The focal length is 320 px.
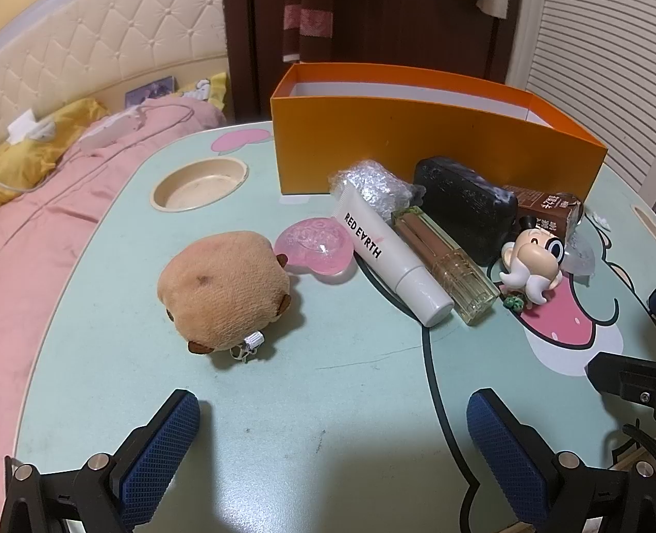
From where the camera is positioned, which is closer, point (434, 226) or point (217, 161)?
point (434, 226)

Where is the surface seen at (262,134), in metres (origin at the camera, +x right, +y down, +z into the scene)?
(-0.065, -0.131, 0.291)

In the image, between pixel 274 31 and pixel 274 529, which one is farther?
pixel 274 31

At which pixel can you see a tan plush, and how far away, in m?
[226, 291], 0.112 m

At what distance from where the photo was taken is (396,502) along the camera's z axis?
0.269 feet

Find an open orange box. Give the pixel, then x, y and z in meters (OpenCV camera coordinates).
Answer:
(417, 147), at (0.053, -0.072, 0.175)

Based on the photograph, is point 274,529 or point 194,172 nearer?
point 274,529

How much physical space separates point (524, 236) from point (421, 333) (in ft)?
0.23

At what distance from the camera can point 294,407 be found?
0.11m

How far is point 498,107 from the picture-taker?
264 mm

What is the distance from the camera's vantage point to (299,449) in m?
0.10

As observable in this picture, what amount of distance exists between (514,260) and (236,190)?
0.18m

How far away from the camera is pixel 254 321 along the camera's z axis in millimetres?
115

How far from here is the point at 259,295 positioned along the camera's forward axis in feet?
0.38

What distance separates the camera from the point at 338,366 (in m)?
0.12

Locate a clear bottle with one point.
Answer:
(448,255)

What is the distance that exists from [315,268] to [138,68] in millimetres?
902

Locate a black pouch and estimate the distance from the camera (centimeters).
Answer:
(464, 203), 14.9 centimeters

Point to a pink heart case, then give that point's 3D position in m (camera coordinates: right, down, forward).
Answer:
(314, 247), at (-0.006, -0.009, 0.150)

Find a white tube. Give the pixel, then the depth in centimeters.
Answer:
(386, 255), 14.0 centimeters

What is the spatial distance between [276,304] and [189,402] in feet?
0.17

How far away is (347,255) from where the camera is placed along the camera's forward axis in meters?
0.15

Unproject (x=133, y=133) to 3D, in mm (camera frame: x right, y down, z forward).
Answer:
(-389, -279, 516)
